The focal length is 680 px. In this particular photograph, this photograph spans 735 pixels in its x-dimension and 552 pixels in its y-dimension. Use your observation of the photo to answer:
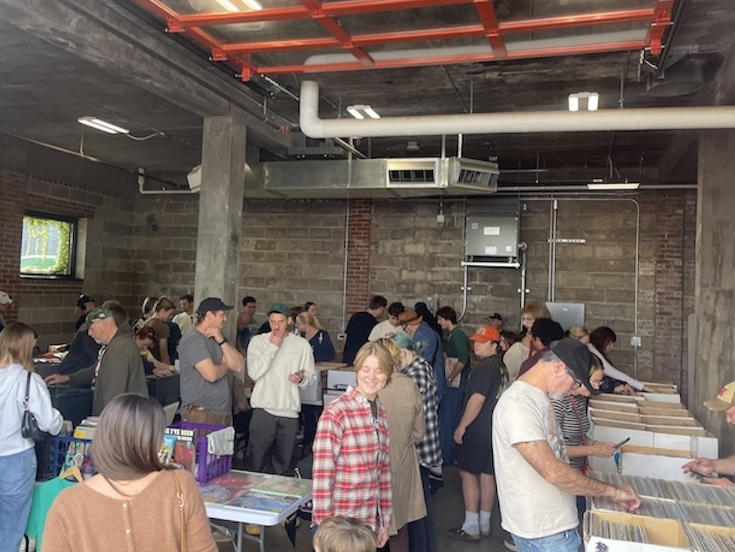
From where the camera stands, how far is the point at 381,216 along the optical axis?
11397 millimetres

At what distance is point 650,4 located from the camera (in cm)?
424

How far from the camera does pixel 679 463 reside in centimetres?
388

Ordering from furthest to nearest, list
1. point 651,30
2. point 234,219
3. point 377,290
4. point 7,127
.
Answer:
point 377,290, point 7,127, point 234,219, point 651,30

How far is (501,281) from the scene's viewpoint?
10.8m

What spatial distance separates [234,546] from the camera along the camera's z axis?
4.55 meters

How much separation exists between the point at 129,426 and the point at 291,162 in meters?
7.51

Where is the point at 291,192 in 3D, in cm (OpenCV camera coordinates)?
(-103, -113, 926)

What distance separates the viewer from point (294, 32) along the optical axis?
4955 mm

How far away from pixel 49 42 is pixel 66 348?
4.86 meters

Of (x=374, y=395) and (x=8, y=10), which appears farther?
(x=8, y=10)

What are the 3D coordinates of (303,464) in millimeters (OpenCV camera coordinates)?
(-434, 1265, 4642)

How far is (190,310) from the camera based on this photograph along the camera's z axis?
9.45 metres

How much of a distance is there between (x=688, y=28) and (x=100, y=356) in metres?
5.04

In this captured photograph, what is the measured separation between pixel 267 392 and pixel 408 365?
1287mm

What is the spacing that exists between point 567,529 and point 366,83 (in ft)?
16.5

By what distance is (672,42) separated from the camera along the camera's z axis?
5.41 meters

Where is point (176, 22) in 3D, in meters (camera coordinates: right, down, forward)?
(-1.33, -1.76, 4.67)

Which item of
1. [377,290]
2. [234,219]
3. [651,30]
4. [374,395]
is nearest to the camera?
[374,395]

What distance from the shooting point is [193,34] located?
4.94m

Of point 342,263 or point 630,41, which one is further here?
point 342,263

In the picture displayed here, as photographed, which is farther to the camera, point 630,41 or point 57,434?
point 630,41

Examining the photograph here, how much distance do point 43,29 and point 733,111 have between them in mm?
5113
